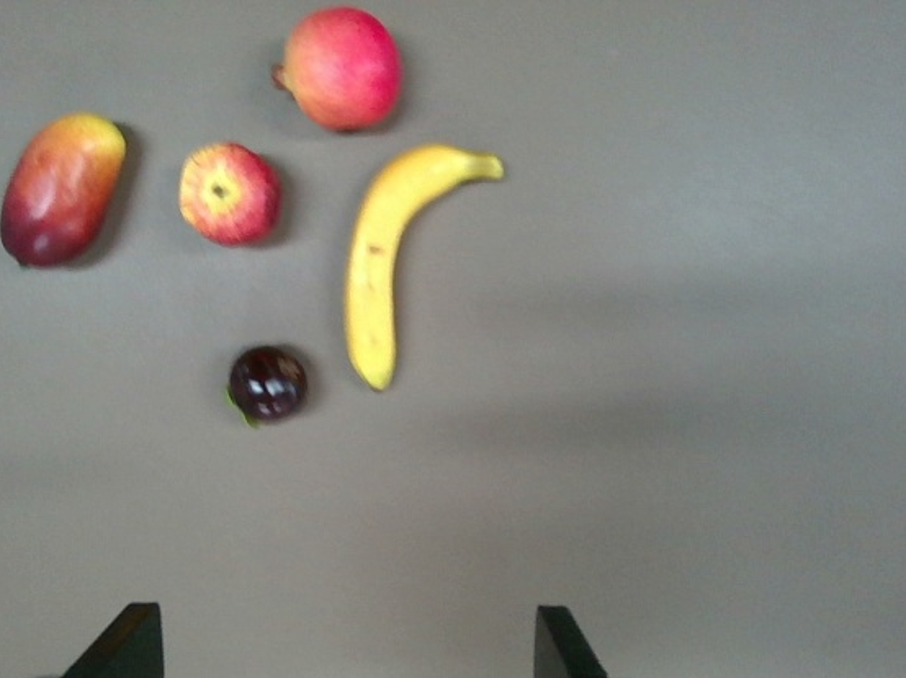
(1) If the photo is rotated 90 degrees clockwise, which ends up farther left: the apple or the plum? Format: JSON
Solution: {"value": "the plum"}
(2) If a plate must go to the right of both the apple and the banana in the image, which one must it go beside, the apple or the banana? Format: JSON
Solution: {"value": "the banana"}
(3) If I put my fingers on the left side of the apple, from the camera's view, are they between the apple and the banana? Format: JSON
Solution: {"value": "no"}
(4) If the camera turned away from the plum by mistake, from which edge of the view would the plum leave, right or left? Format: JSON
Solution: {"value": "left"}
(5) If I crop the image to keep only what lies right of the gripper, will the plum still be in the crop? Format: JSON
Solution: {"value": "no"}
